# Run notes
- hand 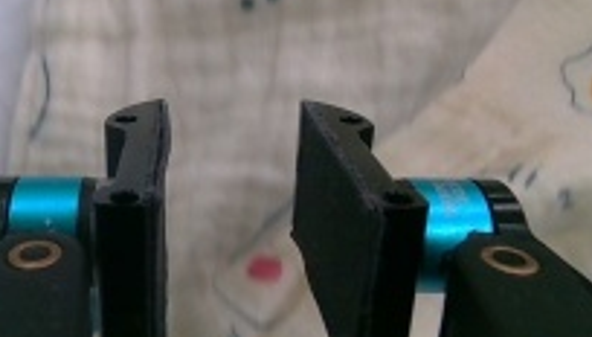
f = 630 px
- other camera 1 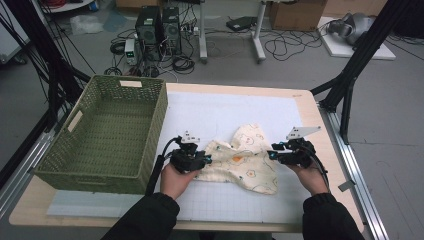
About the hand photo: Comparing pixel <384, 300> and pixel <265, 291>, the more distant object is pixel <265, 291>.
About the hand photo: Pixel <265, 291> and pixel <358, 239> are 4.4 cm apart.
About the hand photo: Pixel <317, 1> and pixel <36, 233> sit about 9.7 cm from each other.
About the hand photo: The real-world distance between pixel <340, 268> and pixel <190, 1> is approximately 8.0 cm.
